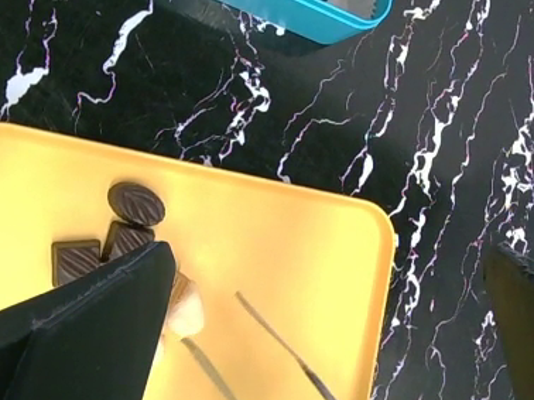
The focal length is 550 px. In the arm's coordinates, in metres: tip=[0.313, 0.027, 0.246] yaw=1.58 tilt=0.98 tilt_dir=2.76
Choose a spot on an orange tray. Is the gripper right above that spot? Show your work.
Orange tray: at (9, 188)
Going straight down, the gripper lands at: (153, 218)
Error right in the image ≈ -0.079 m
Error up in the image ≈ 0.017 m
Image right, in the arm's axes = (cos(yaw), sin(yaw)) = (cos(1.58), sin(1.58)) = (-0.009, 1.000)
Image up, in the arm's axes = (-sin(yaw), cos(yaw)) = (-1.000, -0.009)
Move = error right × image right + error up × image up = -0.079 × (-0.009, 1.000) + 0.017 × (-1.000, -0.009) = (-0.016, -0.079) m
Goal = tip + move = (0.313, 0.027) + (-0.016, -0.079) = (0.297, -0.052) m
Distance to move = √((-0.016)² + (-0.079)²) = 0.081 m
Lined up (within 0.02 m)? 0.081 ≥ 0.02, so no
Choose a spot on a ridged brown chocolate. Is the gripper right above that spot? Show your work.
Ridged brown chocolate: at (133, 202)
Going straight down, the gripper lands at: (153, 218)
Error right in the image ≈ -0.012 m
Error up in the image ≈ 0.010 m
Image right, in the arm's axes = (cos(yaw), sin(yaw)) = (cos(1.58), sin(1.58)) = (-0.009, 1.000)
Image up, in the arm's axes = (-sin(yaw), cos(yaw)) = (-1.000, -0.009)
Move = error right × image right + error up × image up = -0.012 × (-0.009, 1.000) + 0.010 × (-1.000, -0.009) = (-0.010, -0.012) m
Goal = tip + move = (0.313, 0.027) + (-0.010, -0.012) = (0.303, 0.015) m
Distance to move = √((-0.010)² + (-0.012)²) = 0.016 m
Lined up (within 0.02 m)? 0.016 < 0.02, so yes
